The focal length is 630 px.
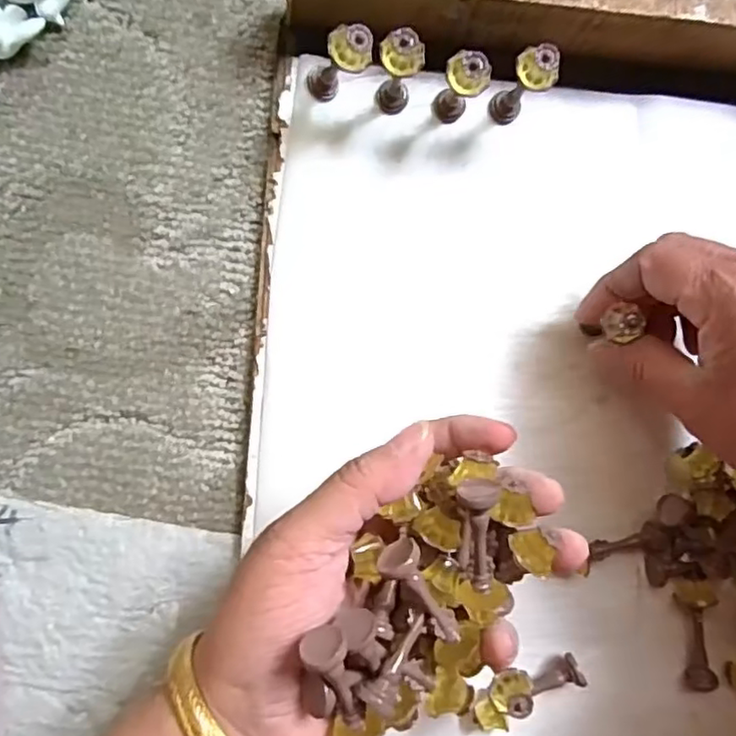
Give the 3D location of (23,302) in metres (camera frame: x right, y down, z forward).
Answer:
(-0.159, -0.031, 0.296)

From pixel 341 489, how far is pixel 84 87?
0.23 metres

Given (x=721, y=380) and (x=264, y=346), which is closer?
(x=721, y=380)

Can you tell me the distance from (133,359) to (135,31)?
15.6 cm

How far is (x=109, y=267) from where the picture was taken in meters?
0.30

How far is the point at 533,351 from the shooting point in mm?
306

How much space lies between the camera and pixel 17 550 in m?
0.30

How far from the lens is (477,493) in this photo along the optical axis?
0.21 metres

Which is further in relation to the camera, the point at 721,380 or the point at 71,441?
the point at 71,441

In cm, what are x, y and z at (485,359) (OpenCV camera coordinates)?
(5.7, -0.4, 30.5)

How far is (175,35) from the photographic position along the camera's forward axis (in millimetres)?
300

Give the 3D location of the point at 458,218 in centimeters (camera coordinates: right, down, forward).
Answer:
(4.4, -7.4, 30.5)

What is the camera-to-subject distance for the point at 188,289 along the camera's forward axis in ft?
0.99

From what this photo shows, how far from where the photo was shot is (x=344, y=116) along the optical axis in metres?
0.30

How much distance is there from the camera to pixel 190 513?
30.3cm

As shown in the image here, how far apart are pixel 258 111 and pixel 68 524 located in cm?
21.4

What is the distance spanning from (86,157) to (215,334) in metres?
0.10

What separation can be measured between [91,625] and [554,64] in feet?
1.06

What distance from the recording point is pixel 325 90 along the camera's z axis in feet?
0.96

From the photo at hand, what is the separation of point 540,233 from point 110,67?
8.70 inches
